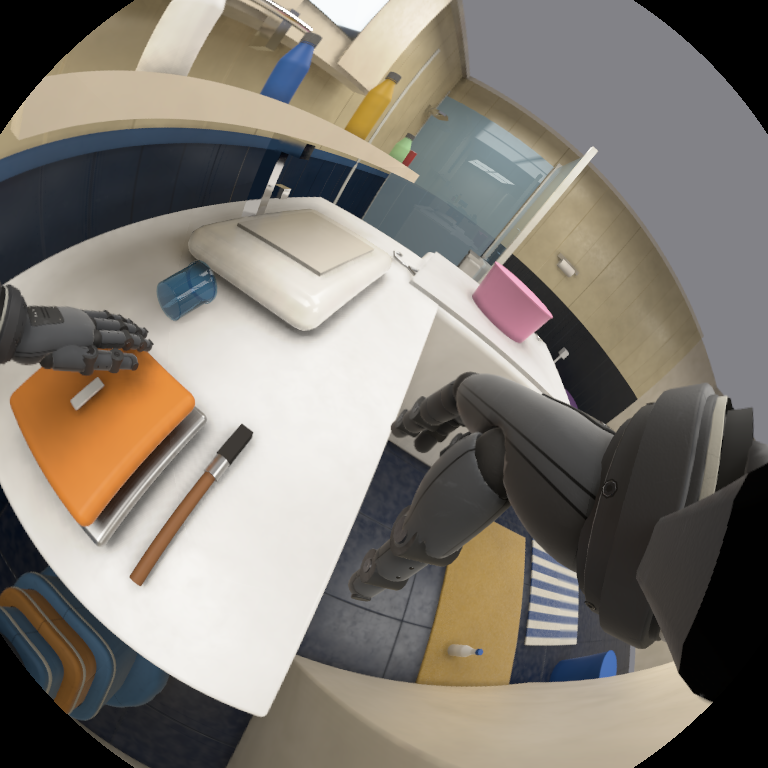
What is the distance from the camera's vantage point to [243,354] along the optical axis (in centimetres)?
45.8

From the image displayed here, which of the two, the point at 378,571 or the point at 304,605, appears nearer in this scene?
the point at 378,571

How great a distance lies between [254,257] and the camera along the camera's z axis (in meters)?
0.509

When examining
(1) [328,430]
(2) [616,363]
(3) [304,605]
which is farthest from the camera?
(2) [616,363]

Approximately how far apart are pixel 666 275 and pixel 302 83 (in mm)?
4020

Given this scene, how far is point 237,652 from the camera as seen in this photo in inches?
6.96

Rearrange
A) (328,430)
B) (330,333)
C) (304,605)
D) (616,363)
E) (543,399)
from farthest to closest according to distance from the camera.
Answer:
(616,363), (330,333), (328,430), (304,605), (543,399)

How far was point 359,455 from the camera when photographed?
461 millimetres

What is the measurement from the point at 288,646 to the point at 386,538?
1.141 metres

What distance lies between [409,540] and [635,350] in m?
4.202

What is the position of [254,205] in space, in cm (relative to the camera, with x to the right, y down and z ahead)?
(-40.6, -55.9, 67.2)

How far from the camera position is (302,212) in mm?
823

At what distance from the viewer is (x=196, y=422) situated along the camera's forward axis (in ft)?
1.014

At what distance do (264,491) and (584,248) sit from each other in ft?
11.382

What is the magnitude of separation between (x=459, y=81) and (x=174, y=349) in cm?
352.4

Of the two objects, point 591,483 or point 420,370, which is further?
point 420,370

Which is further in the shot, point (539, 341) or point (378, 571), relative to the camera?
point (539, 341)

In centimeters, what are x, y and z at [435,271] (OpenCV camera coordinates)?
(27.7, -60.4, 138.2)

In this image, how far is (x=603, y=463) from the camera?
0.154 ft

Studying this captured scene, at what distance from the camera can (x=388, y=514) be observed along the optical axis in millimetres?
1346

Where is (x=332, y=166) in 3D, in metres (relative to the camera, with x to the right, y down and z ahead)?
(-0.361, -1.523, 1.490)

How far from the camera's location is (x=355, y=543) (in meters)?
1.154

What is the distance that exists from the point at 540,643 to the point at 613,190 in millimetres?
4195
